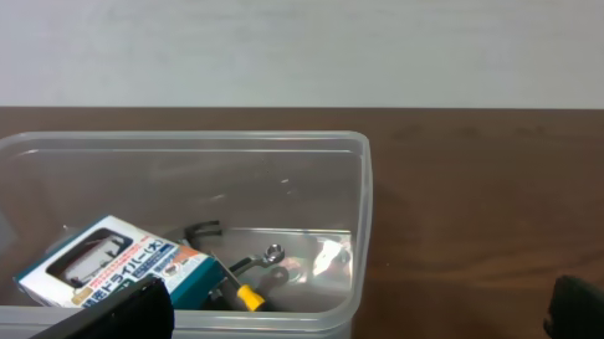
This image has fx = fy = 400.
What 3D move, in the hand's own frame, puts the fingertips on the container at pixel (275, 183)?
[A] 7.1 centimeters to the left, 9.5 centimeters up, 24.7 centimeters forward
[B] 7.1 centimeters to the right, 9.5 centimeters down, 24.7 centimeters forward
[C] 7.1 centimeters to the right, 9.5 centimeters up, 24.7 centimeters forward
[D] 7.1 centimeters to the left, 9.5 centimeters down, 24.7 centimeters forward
D
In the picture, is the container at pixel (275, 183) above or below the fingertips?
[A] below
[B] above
B
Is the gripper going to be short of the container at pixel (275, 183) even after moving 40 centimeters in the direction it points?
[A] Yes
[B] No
B
